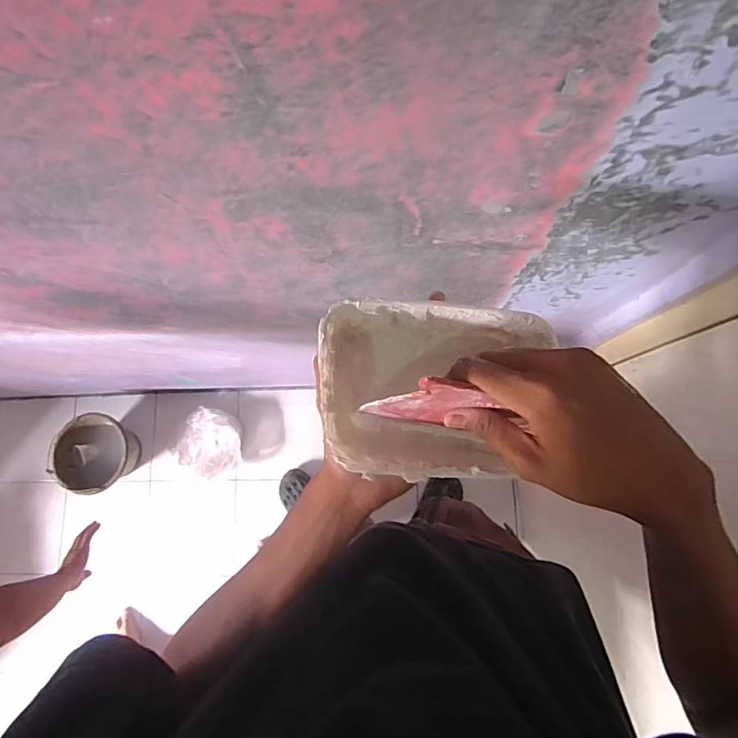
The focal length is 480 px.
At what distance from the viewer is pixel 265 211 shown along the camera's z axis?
1.383 ft

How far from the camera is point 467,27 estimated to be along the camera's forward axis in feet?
0.805

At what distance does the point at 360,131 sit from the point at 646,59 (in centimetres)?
17.2

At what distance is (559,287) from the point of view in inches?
25.63

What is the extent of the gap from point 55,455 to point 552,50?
66.59 inches

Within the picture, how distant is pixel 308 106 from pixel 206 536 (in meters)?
1.567

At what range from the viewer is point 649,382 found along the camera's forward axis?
696mm

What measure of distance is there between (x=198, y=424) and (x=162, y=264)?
1.103 metres

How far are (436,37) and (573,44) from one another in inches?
2.98

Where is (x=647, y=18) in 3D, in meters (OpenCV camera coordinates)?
(0.143, -0.181, 0.246)

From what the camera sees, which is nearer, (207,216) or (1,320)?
(207,216)

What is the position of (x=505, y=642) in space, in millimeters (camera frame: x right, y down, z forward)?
(96, 194, 352)

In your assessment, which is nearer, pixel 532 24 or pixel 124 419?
pixel 532 24

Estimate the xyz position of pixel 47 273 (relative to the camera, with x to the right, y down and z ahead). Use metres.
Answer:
(-0.390, -0.116, 0.551)

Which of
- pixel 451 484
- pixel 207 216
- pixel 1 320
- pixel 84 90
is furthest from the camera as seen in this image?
pixel 451 484

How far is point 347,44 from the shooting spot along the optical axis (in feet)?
0.826

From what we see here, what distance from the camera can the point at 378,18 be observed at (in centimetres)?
23.6

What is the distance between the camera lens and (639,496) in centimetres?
26.6

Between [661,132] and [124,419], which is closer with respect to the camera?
[661,132]

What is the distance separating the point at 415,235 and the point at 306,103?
20.8 cm

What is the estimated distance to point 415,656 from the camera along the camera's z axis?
11.93 inches

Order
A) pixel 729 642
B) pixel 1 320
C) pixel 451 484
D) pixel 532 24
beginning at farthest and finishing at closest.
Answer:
pixel 451 484 > pixel 1 320 > pixel 729 642 > pixel 532 24

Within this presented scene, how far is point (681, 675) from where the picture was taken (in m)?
0.372
